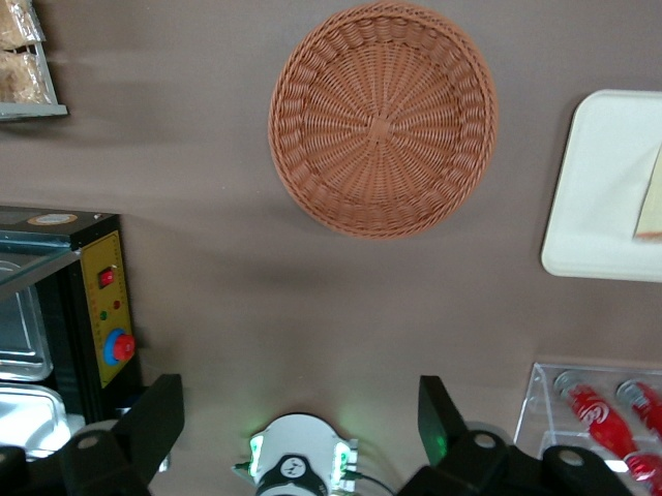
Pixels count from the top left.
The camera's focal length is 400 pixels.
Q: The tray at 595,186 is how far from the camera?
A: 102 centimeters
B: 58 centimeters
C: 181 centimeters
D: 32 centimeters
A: B
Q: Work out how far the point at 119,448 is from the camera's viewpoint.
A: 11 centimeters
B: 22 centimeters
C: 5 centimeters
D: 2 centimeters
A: A
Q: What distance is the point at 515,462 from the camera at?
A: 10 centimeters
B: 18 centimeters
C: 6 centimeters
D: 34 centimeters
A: A
